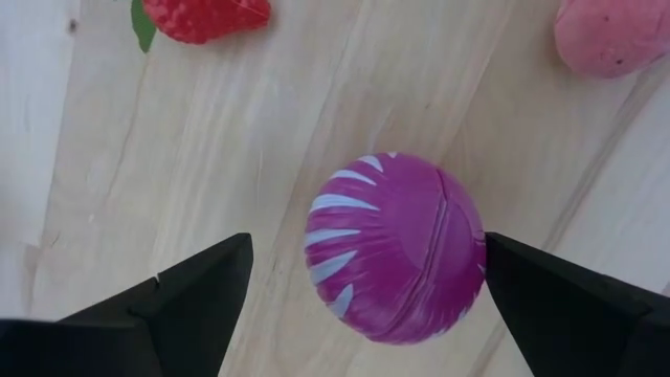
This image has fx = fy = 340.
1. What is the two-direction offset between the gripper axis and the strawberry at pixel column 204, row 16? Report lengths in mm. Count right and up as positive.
(-49, 70)
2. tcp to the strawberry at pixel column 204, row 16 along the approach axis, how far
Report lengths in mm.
13
